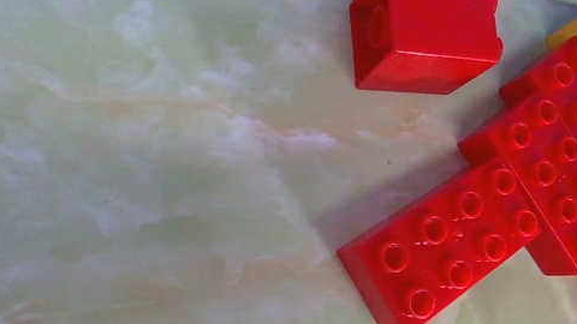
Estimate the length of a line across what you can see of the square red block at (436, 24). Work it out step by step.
Real span ≈ 5.0 cm
Opposite edges: (350, 20), (496, 28)
Span in the image = sqrt((496 - 350)^2 + (28 - 20)^2) = 146 px
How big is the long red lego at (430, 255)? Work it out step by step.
Real span ≈ 6.5 cm
Opposite edges: (364, 297), (525, 196)
Span in the image = sqrt((525 - 364)^2 + (297 - 196)^2) = 190 px
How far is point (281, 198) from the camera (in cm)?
15.2
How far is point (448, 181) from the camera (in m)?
0.164
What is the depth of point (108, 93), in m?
0.137
